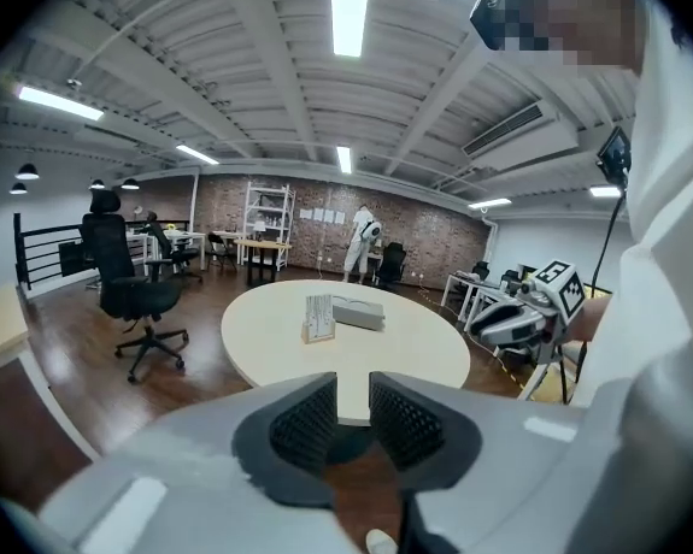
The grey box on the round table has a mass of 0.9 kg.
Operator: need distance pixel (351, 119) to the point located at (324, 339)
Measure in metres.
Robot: approx 3.22 metres
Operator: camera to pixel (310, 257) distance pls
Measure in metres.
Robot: 4.56 metres.
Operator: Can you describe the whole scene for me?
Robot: A gripper points toward a round, pale table in a large office with a dark wood floor and a brick wall at the back. A grey box and a patterned upright item in a small wooden base are on the table. Black office chairs, desks and a white shelf stand around the room, and a person in white is near the back wall.
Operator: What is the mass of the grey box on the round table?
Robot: 0.9 kg
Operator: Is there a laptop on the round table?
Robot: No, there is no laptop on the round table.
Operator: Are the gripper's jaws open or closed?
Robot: The gripper's jaws are open.
